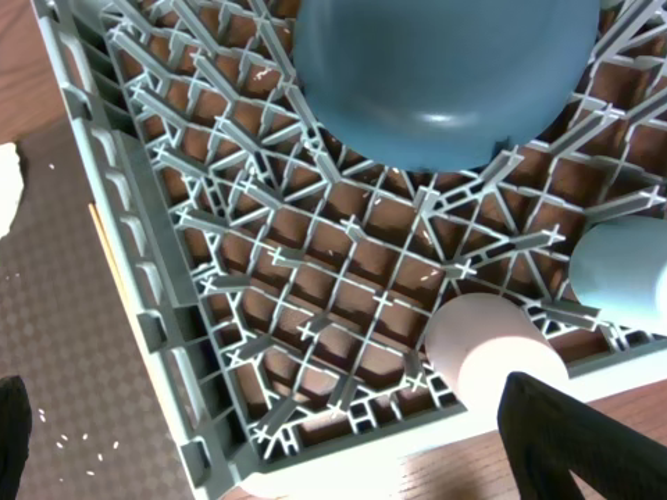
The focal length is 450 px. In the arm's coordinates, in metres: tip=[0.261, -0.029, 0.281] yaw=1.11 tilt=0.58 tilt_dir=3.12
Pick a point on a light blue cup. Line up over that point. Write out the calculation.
Light blue cup: pixel (645, 259)
Spot straight below the gripper: (365, 321)
Gap right in the picture ~ 0.158 m
Gap up in the picture ~ 0.044 m
Picture right, in the arm's axes = (cos(yaw), sin(yaw)) = (cos(1.11), sin(1.11)) = (0.445, 0.896)
Picture up, in the arm's axes = (-sin(yaw), cos(yaw)) = (-0.896, 0.445)
Move = gap right * picture right + gap up * picture up = 0.158 * (0.445, 0.896) + 0.044 * (-0.896, 0.445) = (0.031, 0.161) m
Target = tip + move = (0.261, -0.029) + (0.031, 0.161) = (0.292, 0.132) m
Distance to move = sqrt(0.031**2 + 0.161**2) = 0.164 m
Lined up before moving (within 0.02 m)? 0.164 >= 0.02, so no
